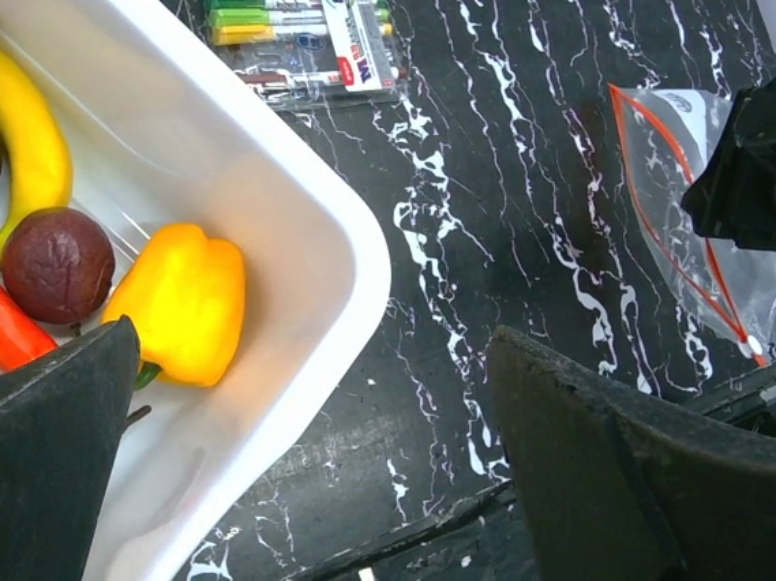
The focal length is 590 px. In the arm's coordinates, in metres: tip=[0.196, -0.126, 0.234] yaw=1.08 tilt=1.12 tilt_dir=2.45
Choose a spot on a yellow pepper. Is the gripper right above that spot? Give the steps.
Yellow pepper: pixel (184, 302)
Spot straight below the gripper: (193, 357)
Gap right in the picture ≈ -0.006 m
Gap up in the picture ≈ 0.028 m
Picture right, in the arm's axes = (cos(yaw), sin(yaw)) = (cos(1.08), sin(1.08)) = (0.471, 0.882)
Picture up, in the arm's axes = (-sin(yaw), cos(yaw)) = (-0.882, 0.471)
Move = gap right × picture right + gap up × picture up = -0.006 × (0.471, 0.882) + 0.028 × (-0.882, 0.471) = (-0.028, 0.008) m
Target = tip + move = (0.196, -0.126) + (-0.028, 0.008) = (0.168, -0.118) m
Distance to move = √((-0.028)² + 0.008²) = 0.029 m
Lined up (within 0.02 m)? 0.029 ≥ 0.02, so no
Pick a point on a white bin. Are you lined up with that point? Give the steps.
White bin: pixel (295, 186)
Spot straight below the gripper: (193, 357)
Gap right in the picture ≈ 0.027 m
Gap up in the picture ≈ 0.070 m
Picture right, in the arm's axes = (cos(yaw), sin(yaw)) = (cos(1.08), sin(1.08)) = (0.471, 0.882)
Picture up, in the arm's axes = (-sin(yaw), cos(yaw)) = (-0.882, 0.471)
Move = gap right × picture right + gap up × picture up = 0.027 × (0.471, 0.882) + 0.070 × (-0.882, 0.471) = (-0.049, 0.057) m
Target = tip + move = (0.196, -0.126) + (-0.049, 0.057) = (0.147, -0.069) m
Distance to move = √((-0.049)² + 0.057²) = 0.075 m
Lined up (within 0.02 m)? 0.075 ≥ 0.02, so no
